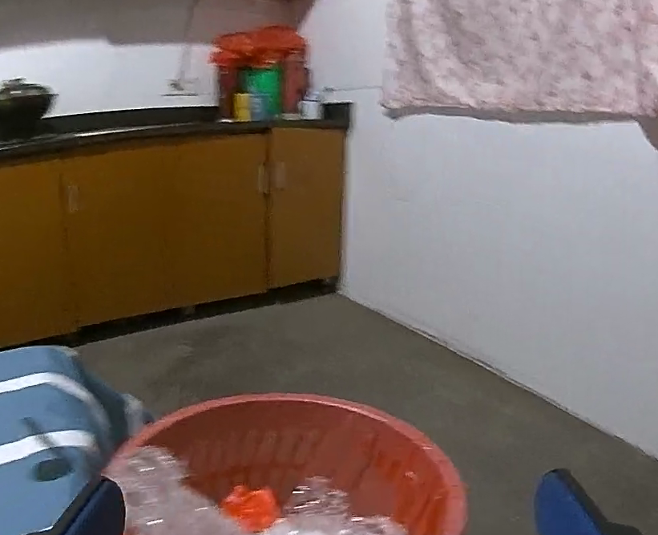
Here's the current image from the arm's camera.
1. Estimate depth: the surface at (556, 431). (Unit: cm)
122.7
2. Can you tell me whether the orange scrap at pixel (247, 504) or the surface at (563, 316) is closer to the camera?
orange scrap at pixel (247, 504)
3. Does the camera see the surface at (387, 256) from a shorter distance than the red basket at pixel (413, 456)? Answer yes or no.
no
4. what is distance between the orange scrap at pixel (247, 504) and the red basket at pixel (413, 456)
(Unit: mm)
160
